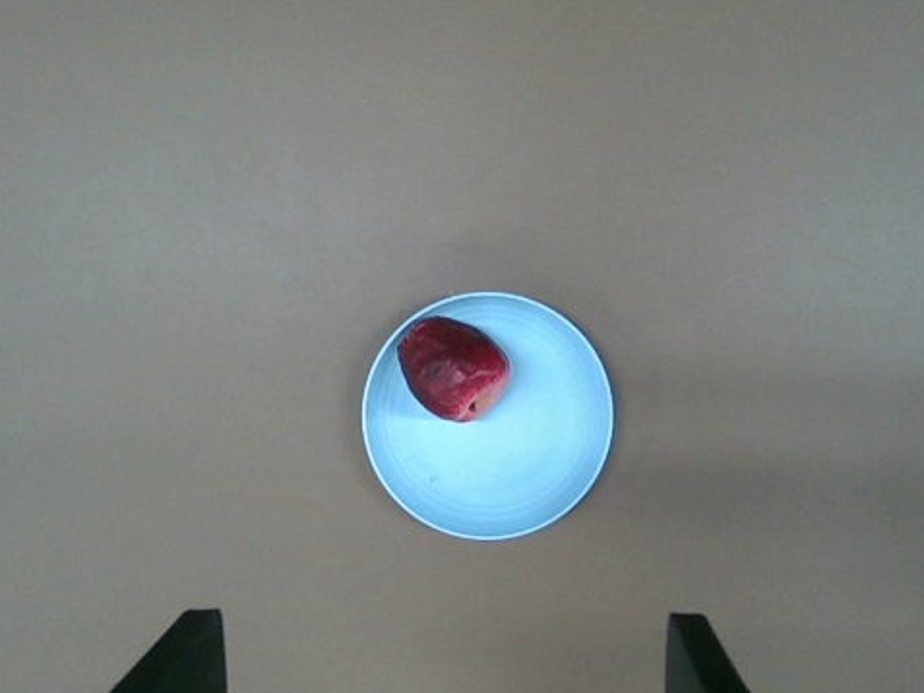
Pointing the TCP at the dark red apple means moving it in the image up.
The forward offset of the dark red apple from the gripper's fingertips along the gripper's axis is 15.2 inches.
